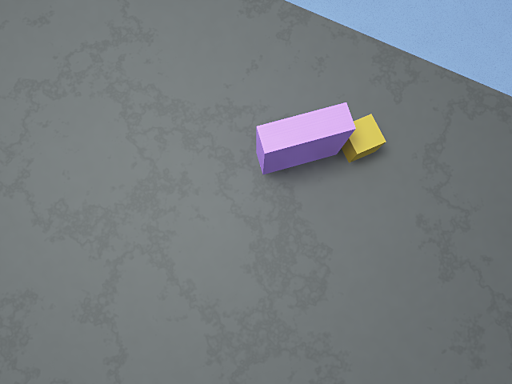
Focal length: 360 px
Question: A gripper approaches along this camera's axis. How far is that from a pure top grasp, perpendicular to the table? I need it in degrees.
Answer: Approx. 11 degrees.

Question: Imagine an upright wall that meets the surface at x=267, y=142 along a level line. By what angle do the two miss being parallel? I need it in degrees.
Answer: Approx. 90 degrees.

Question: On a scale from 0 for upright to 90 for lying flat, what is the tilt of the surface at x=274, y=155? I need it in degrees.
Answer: Approx. 0 degrees.

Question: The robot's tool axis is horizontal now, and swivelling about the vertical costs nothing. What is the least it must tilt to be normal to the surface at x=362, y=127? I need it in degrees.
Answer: Approx. 90 degrees.

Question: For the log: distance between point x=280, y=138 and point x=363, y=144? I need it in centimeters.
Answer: Approx. 10.8 cm.

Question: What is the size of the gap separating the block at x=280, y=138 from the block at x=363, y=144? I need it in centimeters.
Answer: Approx. 0.6 cm.

